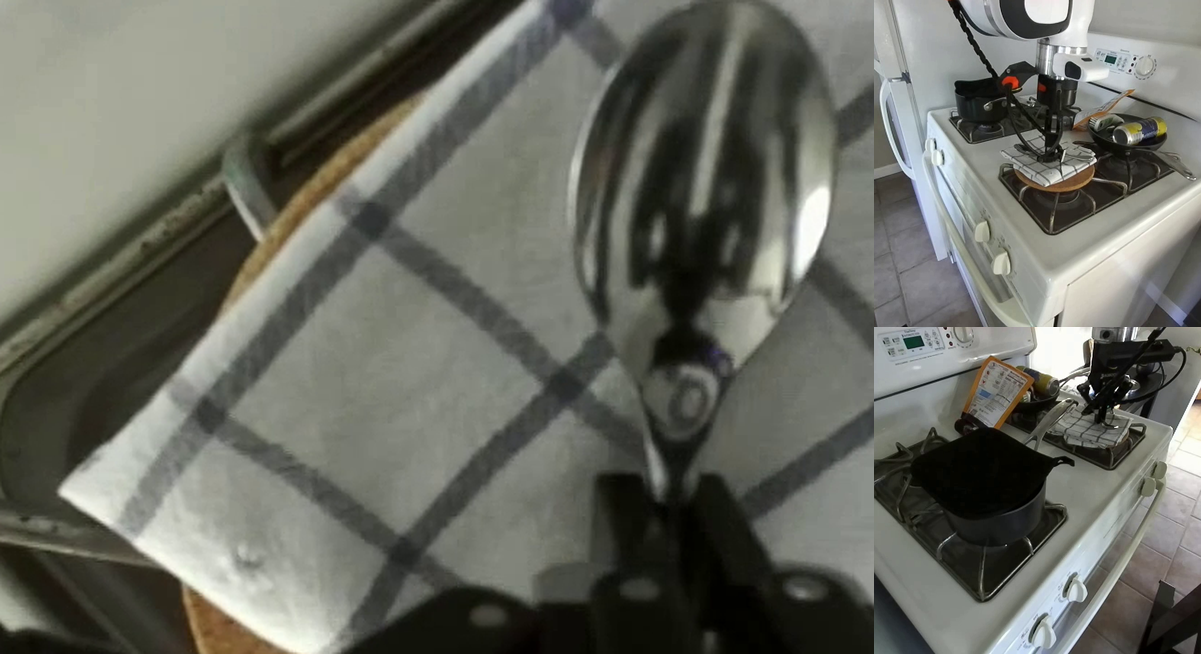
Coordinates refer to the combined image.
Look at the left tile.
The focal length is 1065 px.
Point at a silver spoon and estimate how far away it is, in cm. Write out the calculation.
Pixel: (712, 160)
Edges: (569, 174), (796, 288)
Span in pixels = √((796 - 569)² + (288 - 174)²) = 254 px
Physical span ≈ 3.4 cm
Depth = focal length · physical span / span in pixels = 1065 · 3.4 / 254 = 14.3 cm
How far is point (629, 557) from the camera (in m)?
0.140
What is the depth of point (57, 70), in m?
0.208
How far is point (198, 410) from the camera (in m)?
0.159
